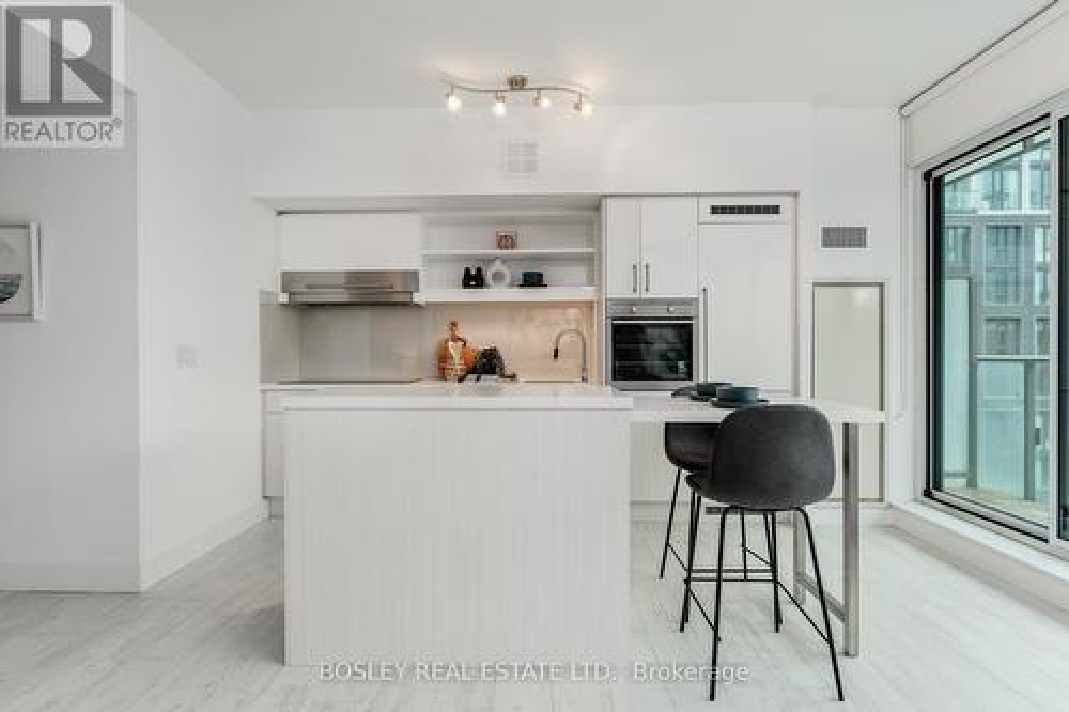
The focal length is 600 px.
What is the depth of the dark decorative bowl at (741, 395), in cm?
219.6
